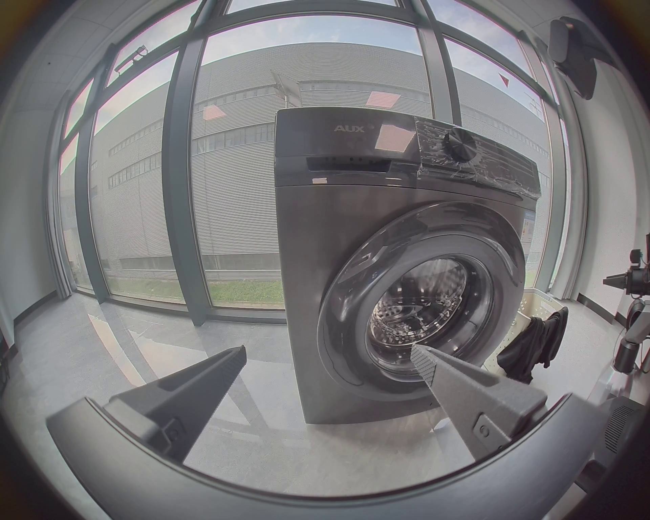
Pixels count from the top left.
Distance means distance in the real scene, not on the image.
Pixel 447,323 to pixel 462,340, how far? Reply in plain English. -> The direct distance between pixel 447,323 and pixel 462,340 works out to 7.2 cm.
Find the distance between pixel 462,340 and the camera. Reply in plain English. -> Pixel 462,340 appears at a camera distance of 34.4 cm.
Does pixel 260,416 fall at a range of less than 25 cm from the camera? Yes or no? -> No.
